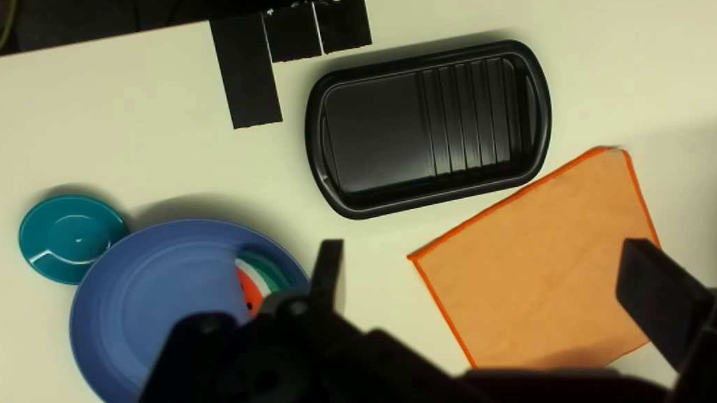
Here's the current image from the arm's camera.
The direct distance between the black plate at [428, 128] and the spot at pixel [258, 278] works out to 23.8 centimeters.
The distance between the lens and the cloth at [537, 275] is 60.5 centimeters.
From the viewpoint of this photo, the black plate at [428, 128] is 53.9 centimeters away.
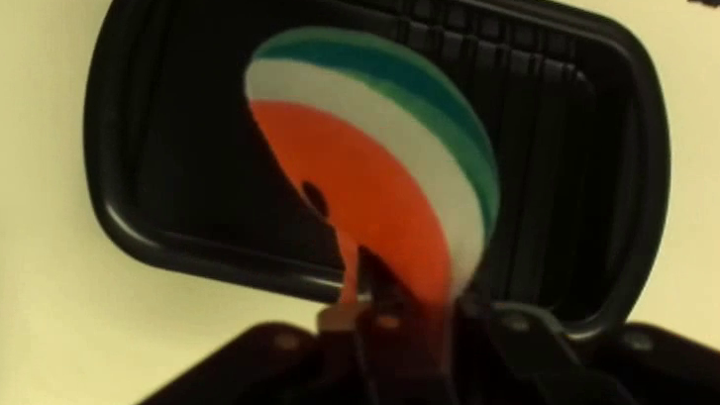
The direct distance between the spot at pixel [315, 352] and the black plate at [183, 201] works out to 20.2 centimeters.
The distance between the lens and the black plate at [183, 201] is 30.9 centimeters.
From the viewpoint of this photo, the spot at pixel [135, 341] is 29.8 centimeters away.
